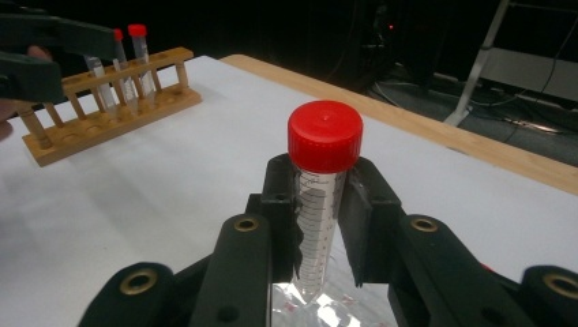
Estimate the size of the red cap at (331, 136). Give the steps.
Physical size ≈ 1.7 cm
Opposite edges: (288, 136), (360, 136)
Apparent size = 360 - 288 = 72 px
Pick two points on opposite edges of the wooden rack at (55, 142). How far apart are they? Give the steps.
Physical size ≈ 7.9 cm
Opposite edges: (100, 77), (122, 132)
Apparent size = √((122 - 100)² + (132 - 77)²) = 59 px
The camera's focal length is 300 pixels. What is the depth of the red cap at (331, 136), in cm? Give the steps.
Distance = focal length × physical size / apparent size = 300 × 1.7 / 72 = 7.1 cm
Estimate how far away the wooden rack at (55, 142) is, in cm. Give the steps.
Distance = focal length × physical size / apparent size = 300 × 7.9 / 59 = 40.2 cm
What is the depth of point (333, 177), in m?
0.075
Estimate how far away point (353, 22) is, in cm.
146.0
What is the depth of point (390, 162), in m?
0.374
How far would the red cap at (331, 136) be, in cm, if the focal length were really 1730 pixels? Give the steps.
Distance = focal length × physical size / apparent size = 1730 × 1.7 / 72 = 40.8 cm
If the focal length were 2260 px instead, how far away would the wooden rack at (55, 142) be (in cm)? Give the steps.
Distance = focal length × physical size / apparent size = 2260 × 7.9 / 59 = 302.6 cm
